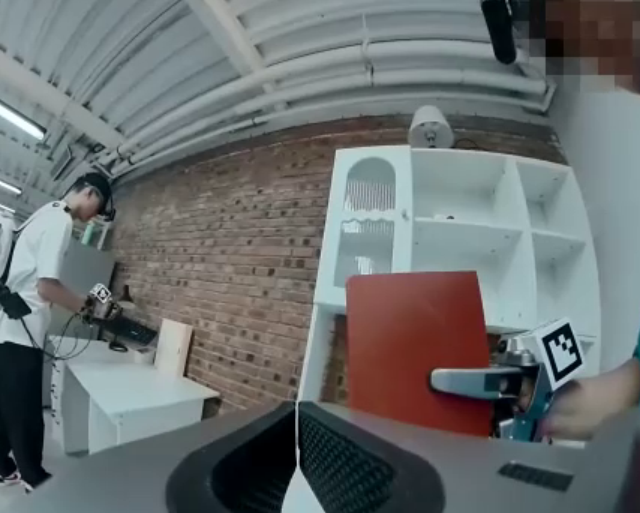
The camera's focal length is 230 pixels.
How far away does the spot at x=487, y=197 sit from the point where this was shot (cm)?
95.8 cm.
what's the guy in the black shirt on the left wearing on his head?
his shirt is white, and he's wearing a black cap
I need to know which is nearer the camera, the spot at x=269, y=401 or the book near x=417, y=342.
The book near x=417, y=342.
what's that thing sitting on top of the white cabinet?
it looks like a small white lamp.
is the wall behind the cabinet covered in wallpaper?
no, it's brick
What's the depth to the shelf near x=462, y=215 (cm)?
96.1 cm.
